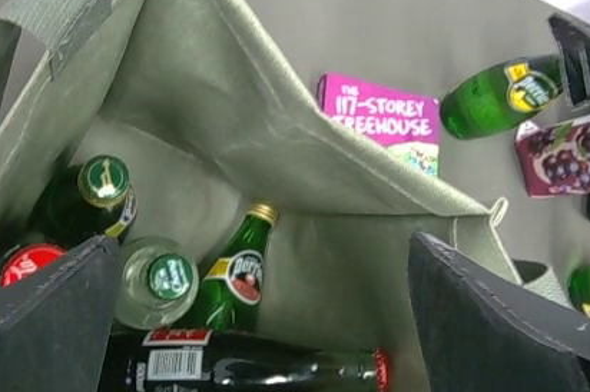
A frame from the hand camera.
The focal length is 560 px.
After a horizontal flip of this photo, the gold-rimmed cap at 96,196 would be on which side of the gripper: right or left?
Right

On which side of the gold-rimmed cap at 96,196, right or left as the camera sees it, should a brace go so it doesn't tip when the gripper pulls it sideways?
Right

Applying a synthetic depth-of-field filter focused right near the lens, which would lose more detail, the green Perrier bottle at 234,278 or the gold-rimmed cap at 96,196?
The green Perrier bottle

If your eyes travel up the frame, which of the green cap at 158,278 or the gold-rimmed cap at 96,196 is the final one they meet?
The gold-rimmed cap

